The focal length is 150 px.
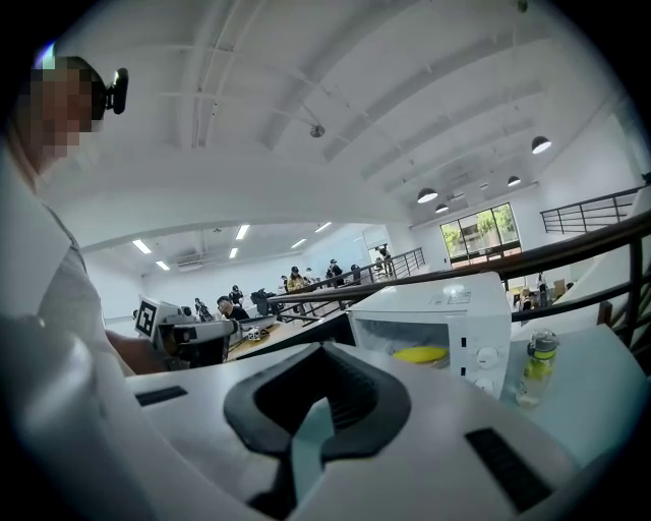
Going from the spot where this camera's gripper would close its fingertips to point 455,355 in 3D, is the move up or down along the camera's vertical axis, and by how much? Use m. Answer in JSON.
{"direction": "down", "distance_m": 0.140}

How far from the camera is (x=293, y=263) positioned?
18.843 feet

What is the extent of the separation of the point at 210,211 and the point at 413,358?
238.4cm

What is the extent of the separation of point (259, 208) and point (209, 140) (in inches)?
50.16

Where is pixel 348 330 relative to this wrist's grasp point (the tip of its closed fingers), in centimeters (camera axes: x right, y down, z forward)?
(8.0, 16.2, 36.4)

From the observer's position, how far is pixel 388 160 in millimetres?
3438

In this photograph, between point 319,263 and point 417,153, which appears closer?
point 417,153

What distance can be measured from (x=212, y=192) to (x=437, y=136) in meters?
4.848

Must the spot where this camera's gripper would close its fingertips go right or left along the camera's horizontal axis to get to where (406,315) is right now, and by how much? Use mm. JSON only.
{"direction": "right", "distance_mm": 194}

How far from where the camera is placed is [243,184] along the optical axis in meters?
2.011

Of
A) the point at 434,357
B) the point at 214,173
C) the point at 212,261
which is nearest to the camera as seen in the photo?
the point at 434,357

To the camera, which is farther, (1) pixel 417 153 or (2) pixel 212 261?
(2) pixel 212 261

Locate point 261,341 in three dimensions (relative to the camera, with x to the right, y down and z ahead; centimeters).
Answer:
(-50.6, 61.8, 109.7)

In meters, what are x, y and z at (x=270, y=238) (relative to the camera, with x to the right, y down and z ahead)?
(-2.022, -0.914, 5.370)

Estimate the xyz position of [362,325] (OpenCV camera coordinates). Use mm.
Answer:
(127, 211, 500)

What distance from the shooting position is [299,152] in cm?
273.5

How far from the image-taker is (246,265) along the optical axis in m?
5.468

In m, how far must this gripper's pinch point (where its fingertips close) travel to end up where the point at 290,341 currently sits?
0.324

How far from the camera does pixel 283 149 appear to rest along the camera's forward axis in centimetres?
249.9

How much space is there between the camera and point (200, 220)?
1.584 m

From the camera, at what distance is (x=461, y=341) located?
8.93 inches

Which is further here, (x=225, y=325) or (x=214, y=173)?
(x=214, y=173)

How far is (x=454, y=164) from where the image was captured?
3605 millimetres

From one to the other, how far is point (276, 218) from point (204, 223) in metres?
1.029

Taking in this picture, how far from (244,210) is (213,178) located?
674 mm

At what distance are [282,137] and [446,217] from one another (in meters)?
6.159

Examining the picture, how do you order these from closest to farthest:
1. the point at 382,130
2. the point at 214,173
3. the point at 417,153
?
the point at 214,173, the point at 382,130, the point at 417,153
